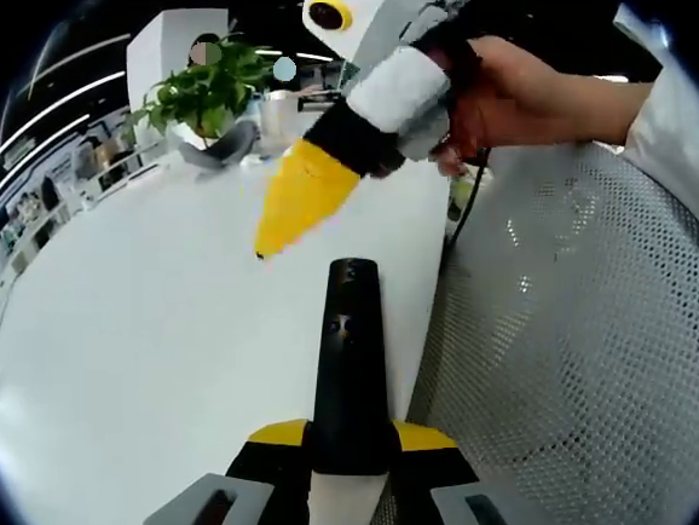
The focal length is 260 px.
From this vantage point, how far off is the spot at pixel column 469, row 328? 0.157 m.
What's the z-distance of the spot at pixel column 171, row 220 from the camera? About 0.304 m.
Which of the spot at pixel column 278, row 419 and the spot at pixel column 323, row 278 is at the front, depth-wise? The spot at pixel column 278, row 419 is closest.
